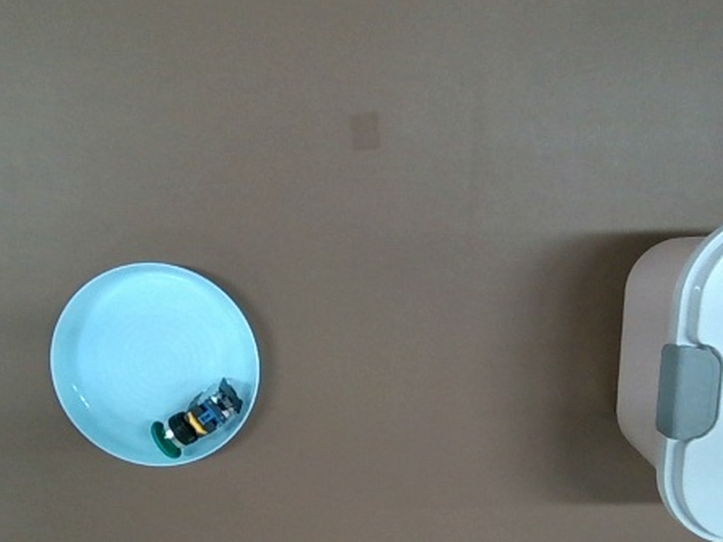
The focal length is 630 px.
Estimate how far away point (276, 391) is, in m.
0.572
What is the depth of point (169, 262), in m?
0.548
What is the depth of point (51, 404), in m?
0.575
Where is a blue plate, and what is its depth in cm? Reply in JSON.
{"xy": [148, 335], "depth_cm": 56.0}
